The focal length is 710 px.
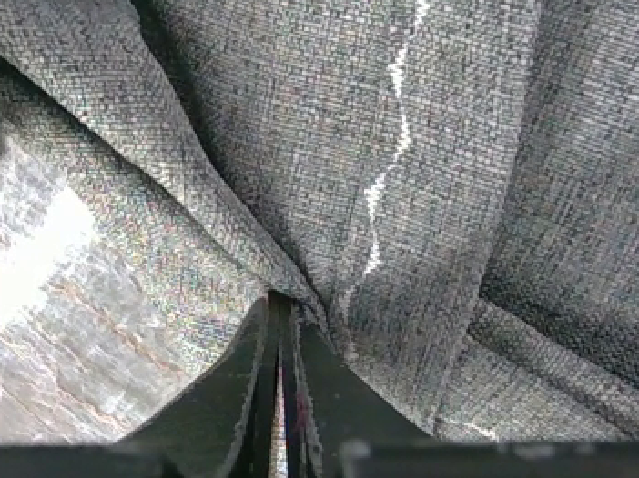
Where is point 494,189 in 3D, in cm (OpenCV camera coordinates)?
(3.1, -0.9, 12.8)

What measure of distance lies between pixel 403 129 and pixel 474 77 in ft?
0.051

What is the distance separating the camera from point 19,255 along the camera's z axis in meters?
0.195

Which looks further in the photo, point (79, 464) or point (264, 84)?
point (264, 84)

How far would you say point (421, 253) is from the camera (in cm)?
13.5

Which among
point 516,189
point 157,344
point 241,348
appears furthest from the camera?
point 157,344

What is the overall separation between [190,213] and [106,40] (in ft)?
0.116

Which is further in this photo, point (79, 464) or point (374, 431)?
point (374, 431)

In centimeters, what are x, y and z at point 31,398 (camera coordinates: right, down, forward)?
(-8.9, 5.0, 21.8)

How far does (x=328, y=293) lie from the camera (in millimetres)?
144

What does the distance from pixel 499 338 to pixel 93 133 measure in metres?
0.087

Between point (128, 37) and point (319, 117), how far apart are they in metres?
0.039

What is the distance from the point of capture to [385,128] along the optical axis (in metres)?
0.131

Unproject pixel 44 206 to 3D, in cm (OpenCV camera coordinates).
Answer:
(-7.3, -0.9, 18.5)

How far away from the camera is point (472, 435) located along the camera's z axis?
5.77 inches

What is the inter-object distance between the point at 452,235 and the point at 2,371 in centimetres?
15.6

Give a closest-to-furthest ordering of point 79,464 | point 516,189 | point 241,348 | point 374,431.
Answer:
point 79,464 < point 374,431 < point 241,348 < point 516,189

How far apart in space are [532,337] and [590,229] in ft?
0.076

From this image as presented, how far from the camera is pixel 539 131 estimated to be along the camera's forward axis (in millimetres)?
130

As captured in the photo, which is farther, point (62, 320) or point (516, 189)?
point (62, 320)

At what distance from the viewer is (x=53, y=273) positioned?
0.193 m

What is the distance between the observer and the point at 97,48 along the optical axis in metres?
0.124

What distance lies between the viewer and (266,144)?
0.459 ft
